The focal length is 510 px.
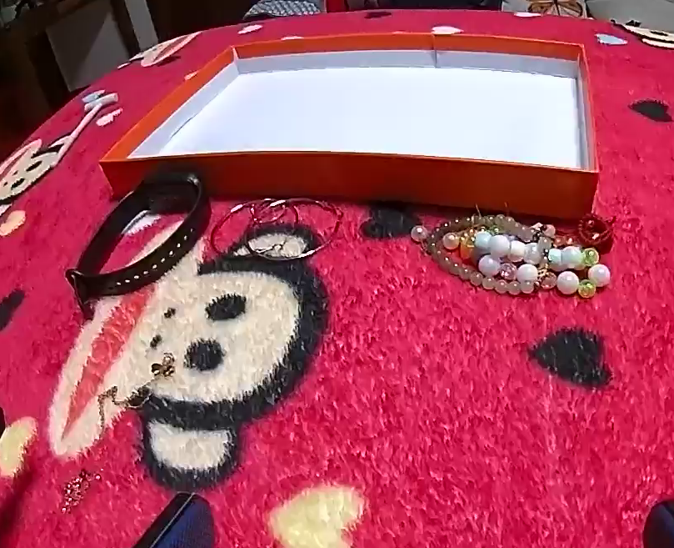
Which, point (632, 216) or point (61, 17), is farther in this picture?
point (61, 17)

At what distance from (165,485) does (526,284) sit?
167 millimetres

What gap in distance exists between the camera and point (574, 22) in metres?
0.464

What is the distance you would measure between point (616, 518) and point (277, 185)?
23.0cm

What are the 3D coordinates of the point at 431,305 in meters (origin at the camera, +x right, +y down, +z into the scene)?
(0.039, 0.013, 0.210)

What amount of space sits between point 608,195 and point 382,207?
12.3 cm

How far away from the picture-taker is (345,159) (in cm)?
25.4

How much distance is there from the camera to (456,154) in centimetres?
28.9

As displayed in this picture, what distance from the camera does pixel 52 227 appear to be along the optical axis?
337 millimetres

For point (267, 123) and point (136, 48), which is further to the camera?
point (136, 48)

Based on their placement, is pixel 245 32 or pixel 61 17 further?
pixel 61 17

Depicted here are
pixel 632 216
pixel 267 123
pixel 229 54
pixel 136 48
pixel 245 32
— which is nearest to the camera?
pixel 632 216

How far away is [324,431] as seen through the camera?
0.577ft

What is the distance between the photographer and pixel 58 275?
28.9 cm

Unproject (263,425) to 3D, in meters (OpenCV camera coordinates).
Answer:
(-0.028, 0.055, 0.183)

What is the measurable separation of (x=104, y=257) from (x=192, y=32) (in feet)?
8.472

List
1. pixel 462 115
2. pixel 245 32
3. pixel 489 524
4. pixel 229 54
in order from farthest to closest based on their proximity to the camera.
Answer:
pixel 245 32 > pixel 229 54 > pixel 462 115 > pixel 489 524

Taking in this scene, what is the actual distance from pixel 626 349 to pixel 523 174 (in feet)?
0.309

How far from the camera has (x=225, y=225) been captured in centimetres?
28.2

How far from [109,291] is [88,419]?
0.250ft

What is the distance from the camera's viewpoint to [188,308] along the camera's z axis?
23.8 cm

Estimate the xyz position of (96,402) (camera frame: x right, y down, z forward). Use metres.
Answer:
(-0.111, 0.053, 0.209)

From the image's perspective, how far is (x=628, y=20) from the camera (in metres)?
1.351
